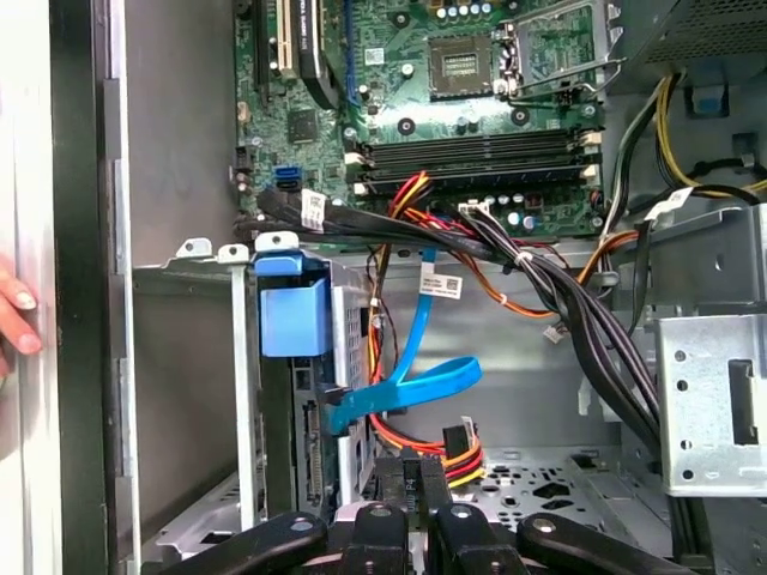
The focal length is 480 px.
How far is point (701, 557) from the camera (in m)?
0.150
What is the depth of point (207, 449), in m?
0.271
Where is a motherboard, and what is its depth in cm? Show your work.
Pixel: (363, 95)
Endpoints: (237, 118), (602, 118)
Size in pixels = 602 - 237 = 365 px
Actual size ≈ 24.3 cm
Depth = focal length × actual size / size in pixels = 480 × 24.3 / 365 = 32.0 cm
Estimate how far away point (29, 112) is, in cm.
37.8
